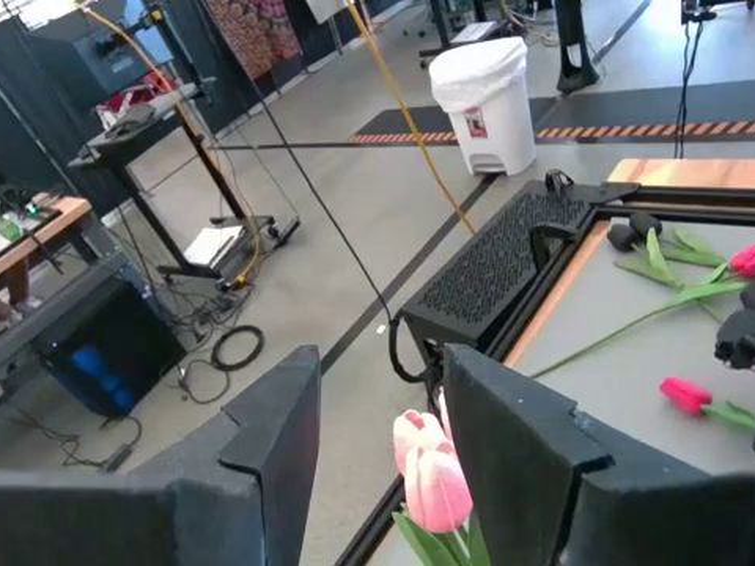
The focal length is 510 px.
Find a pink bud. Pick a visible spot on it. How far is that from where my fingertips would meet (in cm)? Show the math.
Where the fingertips would meet: at (386, 377), depth ≈ 11.0 cm
Pink bud: at (438, 497), depth ≈ 24.3 cm
Forward = object depth − fingertip depth = 24.3 − 11.0 = 13.3 cm
Right of the fingertips ≈ 3.7 cm
Down from the fingertips ≈ 8.1 cm
Distance = √(forward² + right² + down²) = √(13.3² + 3.7² + 8.1²) = 16.0 cm
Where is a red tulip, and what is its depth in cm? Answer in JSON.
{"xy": [752, 260], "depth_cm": 60.4}
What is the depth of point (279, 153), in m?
4.25
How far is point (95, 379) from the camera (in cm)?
225.3
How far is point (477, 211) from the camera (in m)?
2.48
